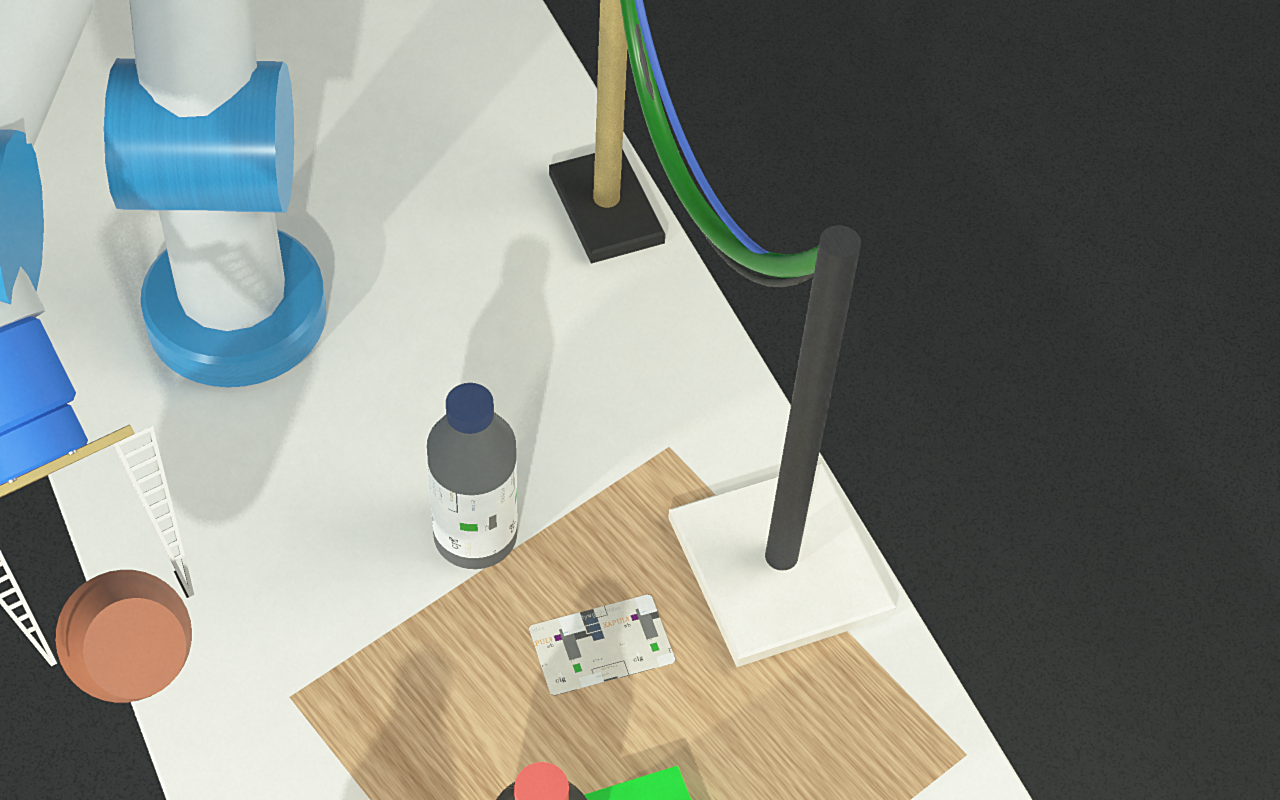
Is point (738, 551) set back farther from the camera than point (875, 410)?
no
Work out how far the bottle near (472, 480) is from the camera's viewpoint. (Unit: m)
about 1.33 m
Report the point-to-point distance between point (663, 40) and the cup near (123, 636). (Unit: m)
about 1.80 m
